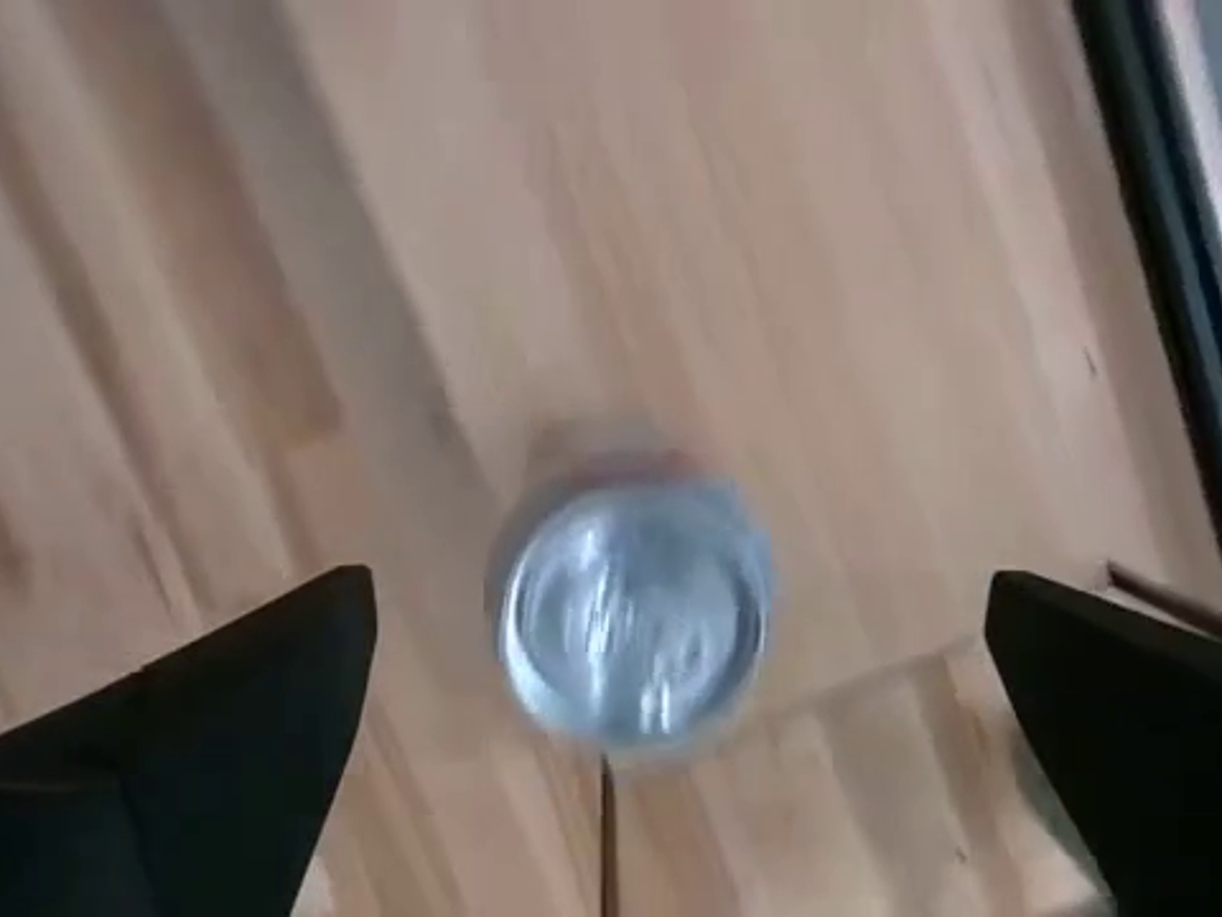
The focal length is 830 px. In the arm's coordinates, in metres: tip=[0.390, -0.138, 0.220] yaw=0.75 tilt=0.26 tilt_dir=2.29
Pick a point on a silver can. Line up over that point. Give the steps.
Silver can: at (635, 620)
Going straight down, the gripper lands at: (674, 520)
Gap right in the picture ~ -0.008 m
Gap up in the picture ~ -0.022 m
Picture right, in the arm's axes = (cos(yaw), sin(yaw)) = (cos(0.75), sin(0.75)) = (0.732, 0.682)
Picture up, in the arm's axes = (-sin(yaw), cos(yaw)) = (-0.682, 0.732)
Move = gap right * picture right + gap up * picture up = -0.008 * (0.732, 0.682) + (-0.022) * (-0.682, 0.732) = (0.009, -0.022) m
Goal = tip + move = (0.390, -0.138) + (0.009, -0.022) = (0.399, -0.160) m
Distance to move = sqrt(0.009**2 + (-0.022)**2) = 0.024 m
Already lined up (within 0.02 m)? 0.024 >= 0.02, so no
